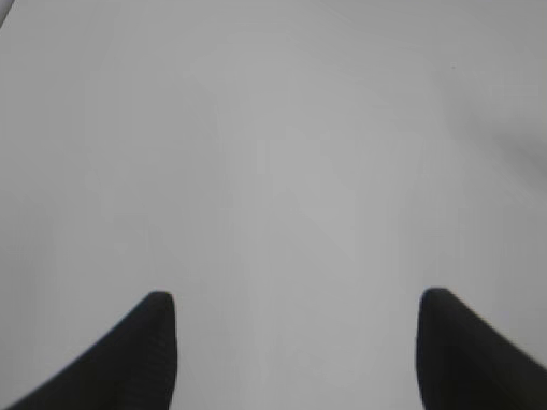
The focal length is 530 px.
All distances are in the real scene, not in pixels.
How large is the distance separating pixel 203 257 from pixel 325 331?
0.366ft

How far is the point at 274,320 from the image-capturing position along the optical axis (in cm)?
39.0

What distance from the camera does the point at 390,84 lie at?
0.558 metres

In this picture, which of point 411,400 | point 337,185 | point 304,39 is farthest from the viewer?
point 304,39

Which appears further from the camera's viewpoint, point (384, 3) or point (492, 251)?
point (384, 3)

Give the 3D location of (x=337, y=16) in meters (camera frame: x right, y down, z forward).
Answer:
(0.079, -0.233, 0.639)

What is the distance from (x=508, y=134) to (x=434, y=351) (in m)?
0.458

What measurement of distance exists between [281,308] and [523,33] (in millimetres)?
462

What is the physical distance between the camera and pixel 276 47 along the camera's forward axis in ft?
1.961

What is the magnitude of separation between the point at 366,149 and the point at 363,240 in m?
0.105

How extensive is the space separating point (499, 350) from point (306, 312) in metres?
0.308

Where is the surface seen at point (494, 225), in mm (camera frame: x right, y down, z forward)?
(186, 17, 444)

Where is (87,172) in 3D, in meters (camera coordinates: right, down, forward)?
(-0.166, -0.030, 0.479)

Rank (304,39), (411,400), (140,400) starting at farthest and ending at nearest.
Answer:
(304,39)
(411,400)
(140,400)

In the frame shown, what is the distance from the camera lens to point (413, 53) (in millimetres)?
592

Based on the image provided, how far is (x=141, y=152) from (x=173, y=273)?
136 millimetres

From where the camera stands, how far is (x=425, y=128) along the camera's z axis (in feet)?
1.694

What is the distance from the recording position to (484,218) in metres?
0.448

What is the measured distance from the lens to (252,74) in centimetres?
56.7

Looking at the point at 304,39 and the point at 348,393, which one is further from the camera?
the point at 304,39

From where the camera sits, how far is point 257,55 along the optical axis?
58.9 centimetres

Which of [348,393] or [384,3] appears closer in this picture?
[348,393]

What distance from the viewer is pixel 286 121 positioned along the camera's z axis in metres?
0.521
